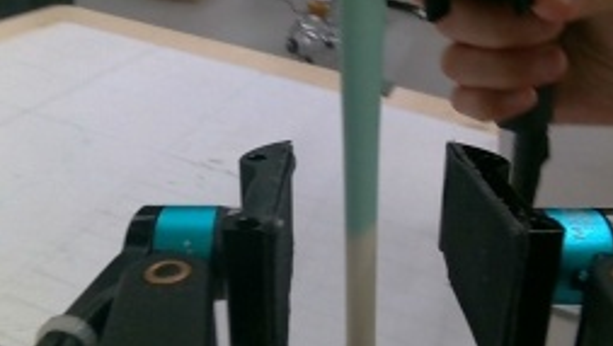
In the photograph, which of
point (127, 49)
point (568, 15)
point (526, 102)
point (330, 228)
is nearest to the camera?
point (568, 15)

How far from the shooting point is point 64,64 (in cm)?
50.8

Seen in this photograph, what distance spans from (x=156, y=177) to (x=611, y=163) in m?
2.099

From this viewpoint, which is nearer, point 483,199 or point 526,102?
point 483,199

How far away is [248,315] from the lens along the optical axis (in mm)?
74

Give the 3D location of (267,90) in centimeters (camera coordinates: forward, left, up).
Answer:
(51.9, 3.8, 8.1)

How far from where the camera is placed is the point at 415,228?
1.180 ft

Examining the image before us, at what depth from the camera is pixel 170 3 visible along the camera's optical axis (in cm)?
279.2

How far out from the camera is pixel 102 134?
410mm

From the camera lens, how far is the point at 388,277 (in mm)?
316

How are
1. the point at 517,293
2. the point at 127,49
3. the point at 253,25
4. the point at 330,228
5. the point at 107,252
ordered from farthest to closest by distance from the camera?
1. the point at 253,25
2. the point at 127,49
3. the point at 330,228
4. the point at 107,252
5. the point at 517,293

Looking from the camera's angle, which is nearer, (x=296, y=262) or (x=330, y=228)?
(x=296, y=262)

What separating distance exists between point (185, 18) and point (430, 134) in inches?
93.37

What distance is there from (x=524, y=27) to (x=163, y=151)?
280 mm

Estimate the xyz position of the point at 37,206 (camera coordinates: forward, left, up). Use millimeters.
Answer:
(327, 166, -21)

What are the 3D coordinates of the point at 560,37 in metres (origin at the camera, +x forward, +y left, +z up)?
(0.235, -0.116, 0.062)

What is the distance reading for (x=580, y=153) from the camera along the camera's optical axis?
2051 millimetres

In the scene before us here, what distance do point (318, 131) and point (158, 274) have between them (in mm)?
399

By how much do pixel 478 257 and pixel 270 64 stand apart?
1.797ft

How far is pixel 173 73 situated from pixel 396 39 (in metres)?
2.406

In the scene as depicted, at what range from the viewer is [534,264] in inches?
2.85

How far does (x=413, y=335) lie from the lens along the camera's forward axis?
0.280m
